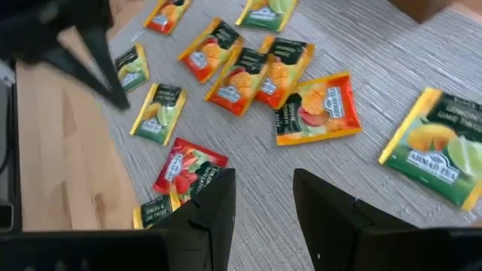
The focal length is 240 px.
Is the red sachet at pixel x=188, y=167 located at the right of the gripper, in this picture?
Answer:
No.
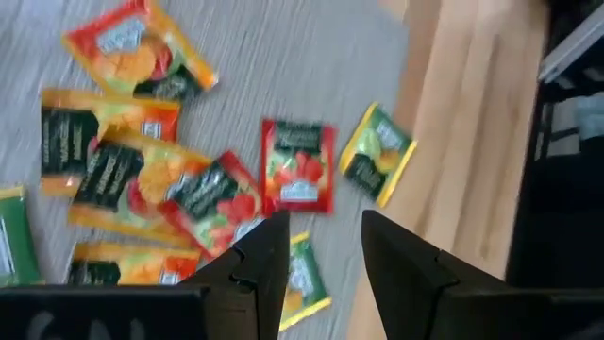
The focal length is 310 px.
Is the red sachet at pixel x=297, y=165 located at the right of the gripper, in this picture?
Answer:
No.
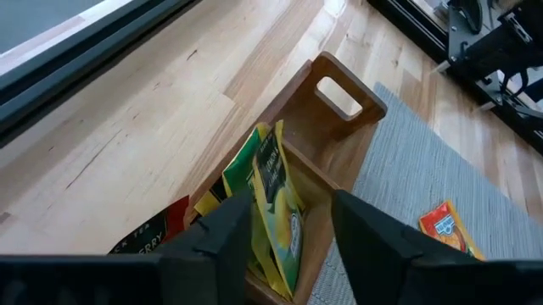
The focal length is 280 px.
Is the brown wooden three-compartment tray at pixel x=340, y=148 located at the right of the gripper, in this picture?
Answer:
Yes.
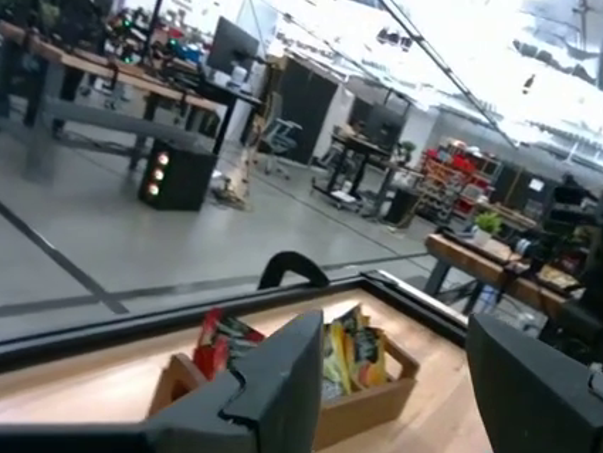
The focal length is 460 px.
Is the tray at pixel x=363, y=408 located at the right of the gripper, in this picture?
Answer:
No.
